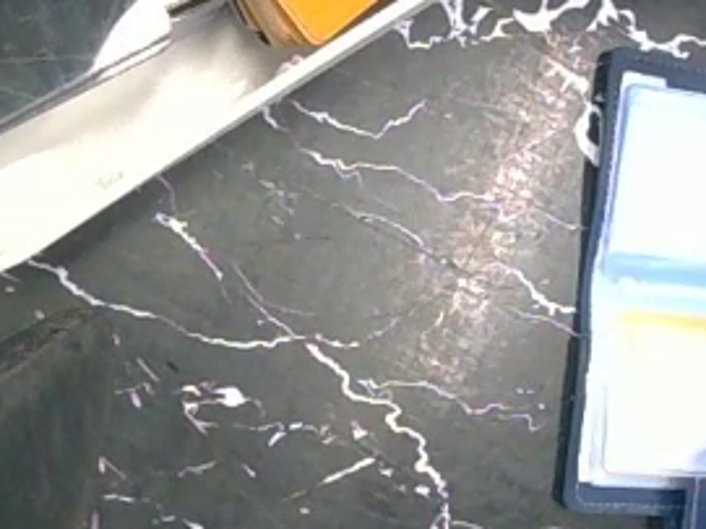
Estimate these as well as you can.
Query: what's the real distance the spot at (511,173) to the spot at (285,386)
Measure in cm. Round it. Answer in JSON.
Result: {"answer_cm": 10}
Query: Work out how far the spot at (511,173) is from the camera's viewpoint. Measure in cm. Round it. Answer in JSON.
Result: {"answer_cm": 38}
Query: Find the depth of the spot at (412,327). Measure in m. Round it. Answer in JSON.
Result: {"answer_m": 0.37}
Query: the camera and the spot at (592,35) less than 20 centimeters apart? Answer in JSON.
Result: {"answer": false}
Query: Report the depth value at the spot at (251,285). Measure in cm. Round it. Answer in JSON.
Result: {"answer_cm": 36}
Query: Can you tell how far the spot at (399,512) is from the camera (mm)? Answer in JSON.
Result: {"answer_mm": 370}
